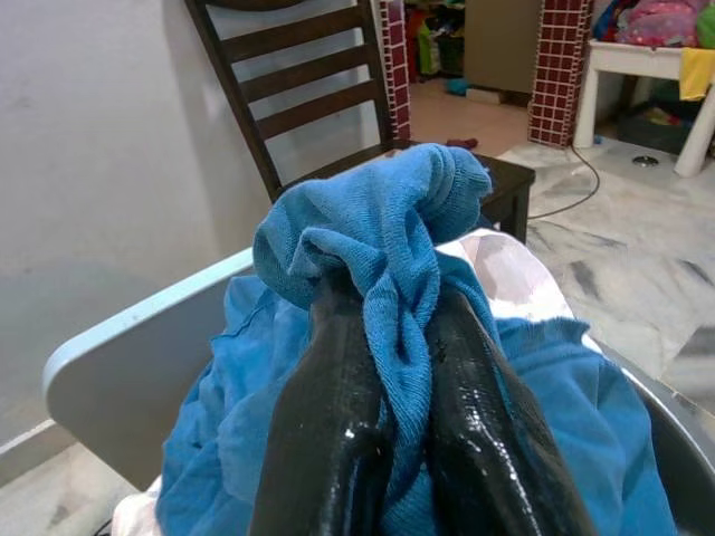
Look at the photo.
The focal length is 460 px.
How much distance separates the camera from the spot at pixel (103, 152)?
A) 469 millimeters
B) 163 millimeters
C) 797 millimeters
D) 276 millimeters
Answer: C
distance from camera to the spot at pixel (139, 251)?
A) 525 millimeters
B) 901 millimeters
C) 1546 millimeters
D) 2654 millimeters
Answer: B
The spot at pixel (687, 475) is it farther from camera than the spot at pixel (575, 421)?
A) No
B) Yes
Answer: B
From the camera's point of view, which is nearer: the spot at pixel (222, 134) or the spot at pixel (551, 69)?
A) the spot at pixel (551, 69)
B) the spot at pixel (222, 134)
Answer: B
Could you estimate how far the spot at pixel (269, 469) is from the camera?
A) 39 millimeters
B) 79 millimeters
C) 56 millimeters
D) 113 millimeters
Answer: C
